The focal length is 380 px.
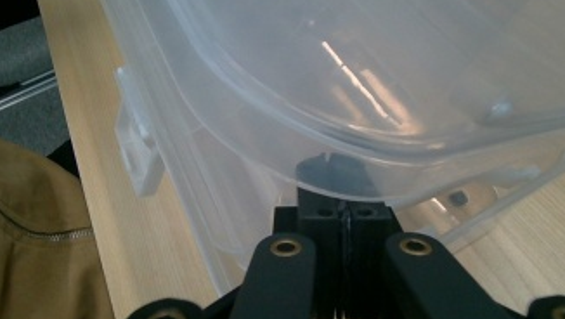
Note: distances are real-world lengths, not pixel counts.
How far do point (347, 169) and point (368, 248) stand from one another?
3.7 centimetres

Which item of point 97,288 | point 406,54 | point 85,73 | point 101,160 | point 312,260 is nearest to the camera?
point 312,260

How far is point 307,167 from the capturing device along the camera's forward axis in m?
0.111

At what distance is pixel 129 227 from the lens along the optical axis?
0.971 ft

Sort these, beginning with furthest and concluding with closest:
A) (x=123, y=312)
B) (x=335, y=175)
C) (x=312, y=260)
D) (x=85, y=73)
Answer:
1. (x=85, y=73)
2. (x=123, y=312)
3. (x=335, y=175)
4. (x=312, y=260)

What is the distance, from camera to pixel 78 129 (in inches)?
14.10

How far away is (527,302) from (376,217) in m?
0.207

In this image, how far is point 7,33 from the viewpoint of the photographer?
55.45 inches

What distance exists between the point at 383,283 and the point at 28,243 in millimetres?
338

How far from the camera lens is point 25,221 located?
1.061ft

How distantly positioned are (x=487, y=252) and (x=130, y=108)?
0.240 m

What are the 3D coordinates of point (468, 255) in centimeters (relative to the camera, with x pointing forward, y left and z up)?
(24.1, -12.2, -6.3)

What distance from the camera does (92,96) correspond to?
0.376m

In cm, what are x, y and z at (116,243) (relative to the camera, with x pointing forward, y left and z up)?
(29.1, 12.5, -6.4)

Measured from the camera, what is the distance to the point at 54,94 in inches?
49.40

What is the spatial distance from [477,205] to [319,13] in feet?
0.550

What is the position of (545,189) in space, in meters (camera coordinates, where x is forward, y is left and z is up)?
(0.253, -0.183, -0.021)

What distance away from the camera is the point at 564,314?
2.11 inches

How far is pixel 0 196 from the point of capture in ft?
1.012

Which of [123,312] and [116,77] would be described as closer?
[116,77]

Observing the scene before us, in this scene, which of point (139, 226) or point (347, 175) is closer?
point (347, 175)

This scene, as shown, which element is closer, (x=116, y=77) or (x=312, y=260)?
(x=312, y=260)

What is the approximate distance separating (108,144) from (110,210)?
67mm
